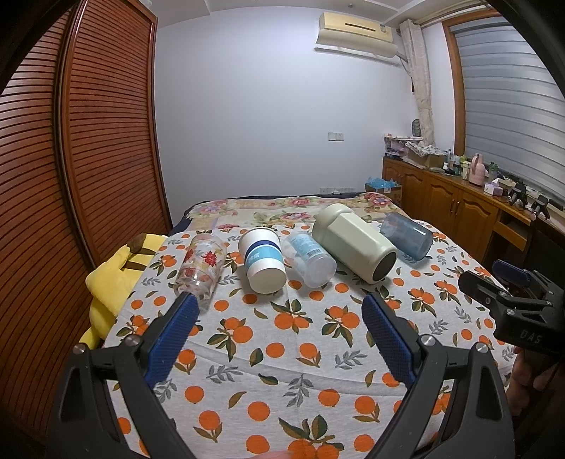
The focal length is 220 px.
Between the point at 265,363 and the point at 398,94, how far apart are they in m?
2.776

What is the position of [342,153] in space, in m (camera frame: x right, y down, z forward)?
(0.659, -0.876, 2.154)

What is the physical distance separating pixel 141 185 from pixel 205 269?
3.128ft

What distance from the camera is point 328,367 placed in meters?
0.194

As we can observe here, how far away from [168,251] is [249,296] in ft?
0.726

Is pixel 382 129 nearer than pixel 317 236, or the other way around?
pixel 317 236

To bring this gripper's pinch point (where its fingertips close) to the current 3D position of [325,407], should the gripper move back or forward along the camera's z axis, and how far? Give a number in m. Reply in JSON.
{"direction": "forward", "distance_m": 0.022}

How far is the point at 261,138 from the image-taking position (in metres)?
2.010

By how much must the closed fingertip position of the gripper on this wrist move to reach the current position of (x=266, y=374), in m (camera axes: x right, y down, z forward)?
(-0.015, 0.109, 0.059)

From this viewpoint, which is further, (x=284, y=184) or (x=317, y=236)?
(x=284, y=184)

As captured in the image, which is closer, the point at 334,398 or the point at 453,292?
the point at 334,398

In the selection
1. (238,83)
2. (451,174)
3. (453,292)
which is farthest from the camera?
(238,83)

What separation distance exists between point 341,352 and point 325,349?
0.019m

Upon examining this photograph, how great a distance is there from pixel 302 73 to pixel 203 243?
2.177 m

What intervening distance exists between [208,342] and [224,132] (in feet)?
6.946

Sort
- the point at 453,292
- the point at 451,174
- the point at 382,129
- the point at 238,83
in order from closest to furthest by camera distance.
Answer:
the point at 453,292 < the point at 451,174 < the point at 238,83 < the point at 382,129

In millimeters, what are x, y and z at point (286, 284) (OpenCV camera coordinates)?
(9, 75, 320)

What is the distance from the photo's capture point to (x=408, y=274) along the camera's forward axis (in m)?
0.326

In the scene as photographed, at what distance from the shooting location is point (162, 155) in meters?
1.948

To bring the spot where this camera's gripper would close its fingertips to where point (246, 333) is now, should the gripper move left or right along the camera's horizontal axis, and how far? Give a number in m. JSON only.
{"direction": "left", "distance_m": 0.041}

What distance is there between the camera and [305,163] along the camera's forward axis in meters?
2.175

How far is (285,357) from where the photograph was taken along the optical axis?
0.208 metres

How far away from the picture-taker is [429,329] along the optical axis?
0.217 meters

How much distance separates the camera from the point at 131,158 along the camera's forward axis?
828 mm

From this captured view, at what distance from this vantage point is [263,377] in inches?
7.32

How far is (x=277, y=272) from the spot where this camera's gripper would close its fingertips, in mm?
156

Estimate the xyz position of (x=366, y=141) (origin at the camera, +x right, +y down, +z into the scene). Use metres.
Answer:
(0.941, -1.035, 2.103)
